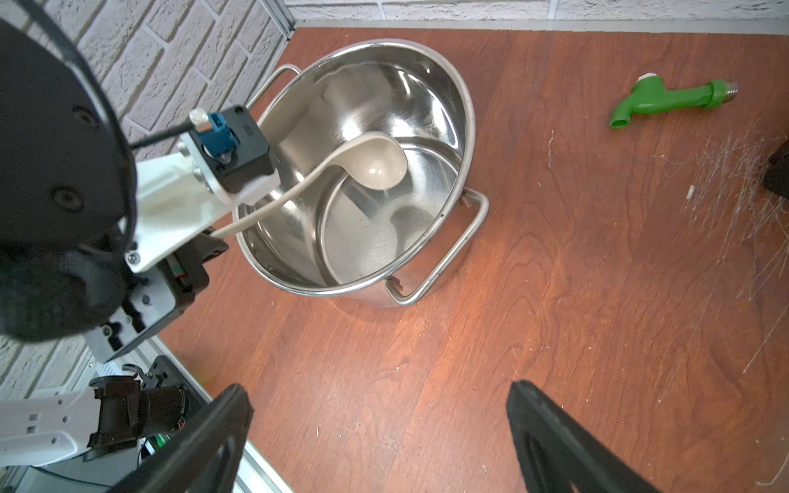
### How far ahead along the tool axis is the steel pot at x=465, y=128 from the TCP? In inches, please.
8 inches more.

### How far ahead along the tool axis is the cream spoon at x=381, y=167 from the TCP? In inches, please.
12 inches more.

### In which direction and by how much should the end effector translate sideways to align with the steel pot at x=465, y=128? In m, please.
Estimate: 0.07 meters right.

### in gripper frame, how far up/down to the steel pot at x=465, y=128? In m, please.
The gripper should go 0.06 meters up.

